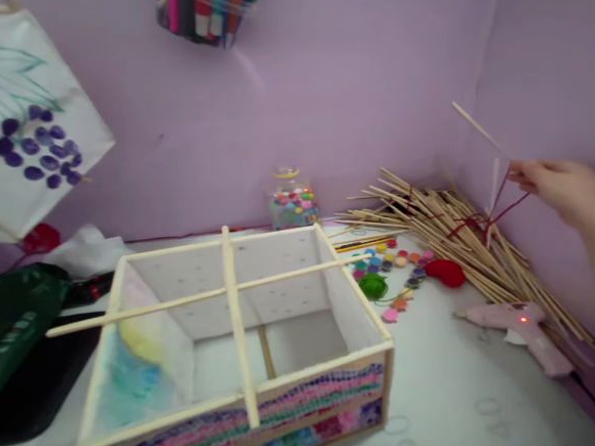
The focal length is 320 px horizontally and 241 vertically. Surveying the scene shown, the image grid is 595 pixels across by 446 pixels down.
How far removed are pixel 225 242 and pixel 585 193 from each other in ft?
1.13

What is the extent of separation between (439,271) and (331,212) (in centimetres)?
26.9

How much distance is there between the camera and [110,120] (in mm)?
562

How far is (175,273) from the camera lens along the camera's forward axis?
0.38 meters

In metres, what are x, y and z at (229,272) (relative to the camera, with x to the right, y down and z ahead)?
(-0.051, 0.053, 0.302)

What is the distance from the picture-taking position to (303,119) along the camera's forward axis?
510 mm

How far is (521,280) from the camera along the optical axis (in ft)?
1.40

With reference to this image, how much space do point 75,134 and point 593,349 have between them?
68.4 cm

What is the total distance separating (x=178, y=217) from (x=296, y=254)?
0.33 metres

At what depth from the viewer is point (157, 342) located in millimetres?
358

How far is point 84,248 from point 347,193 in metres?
0.45

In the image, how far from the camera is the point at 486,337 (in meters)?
0.38

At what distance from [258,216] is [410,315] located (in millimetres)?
330

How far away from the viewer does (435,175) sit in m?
0.57

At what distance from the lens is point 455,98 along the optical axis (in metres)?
0.47

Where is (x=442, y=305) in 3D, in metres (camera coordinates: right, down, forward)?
(0.204, 0.155, 0.433)

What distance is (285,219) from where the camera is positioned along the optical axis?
21.83 inches

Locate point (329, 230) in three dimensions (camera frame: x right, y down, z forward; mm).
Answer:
(68, 19, 632)
